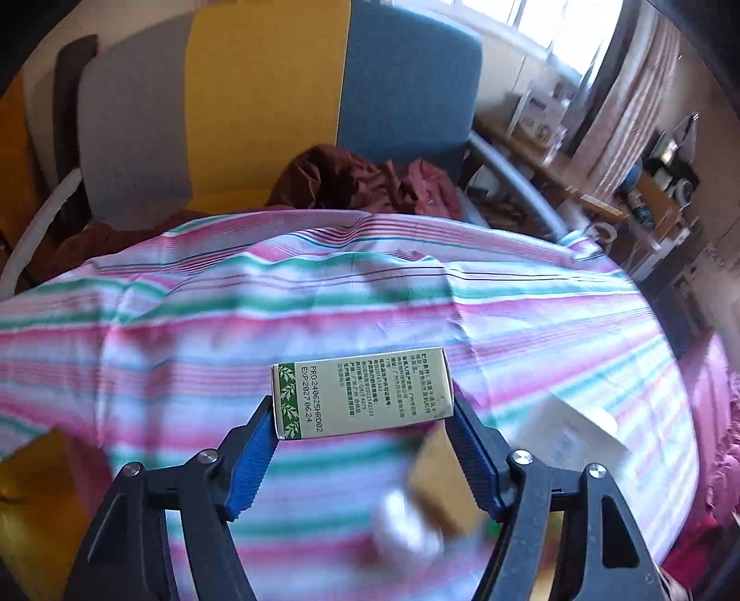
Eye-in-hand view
**Before I do anything, I need to know how wide the small green box is. A rough figure will do. Reply in plain English.**
I'd estimate 27 mm.

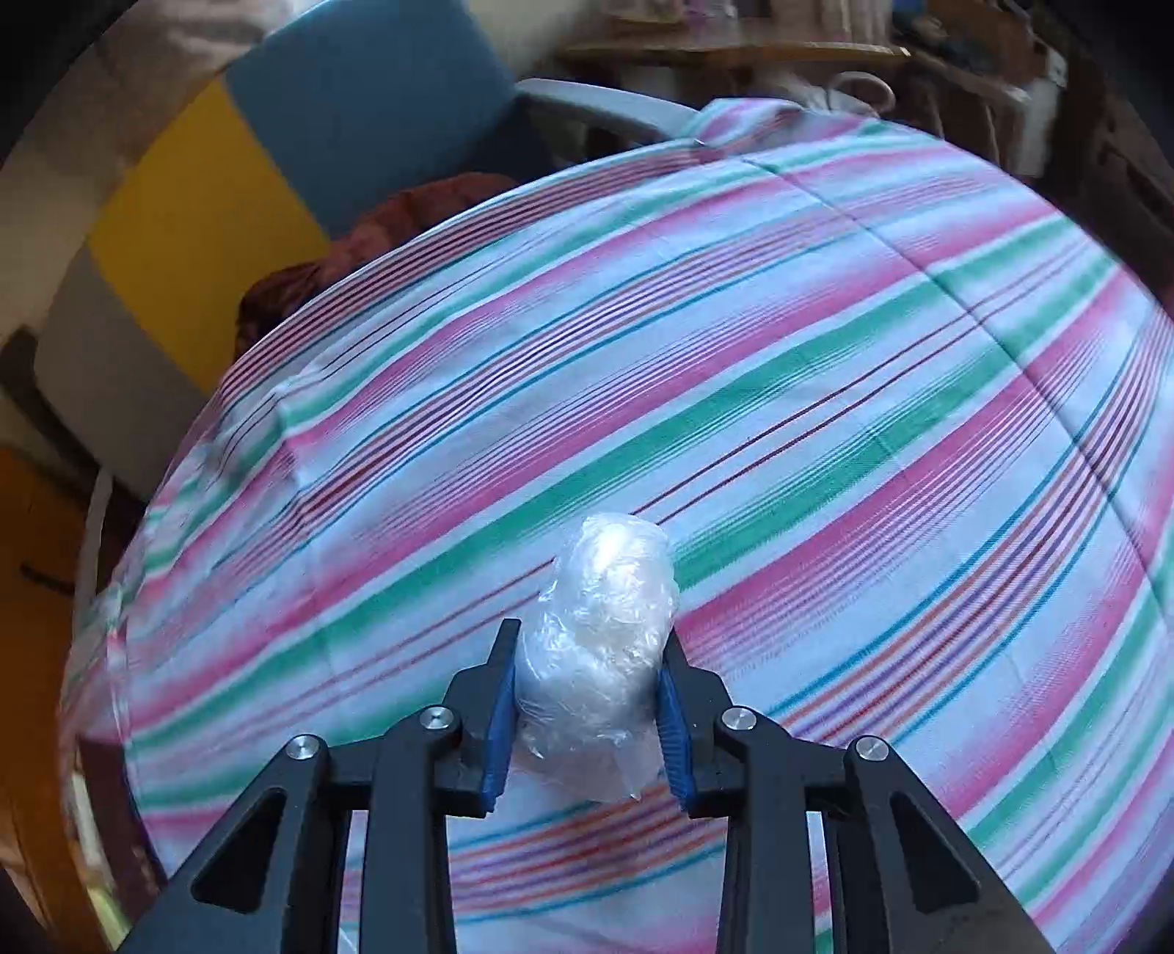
**Before I do anything, I need to know how wide the crumpled white plastic ball is. A rough figure will do. Reply in plain English.**
I'd estimate 33 mm.

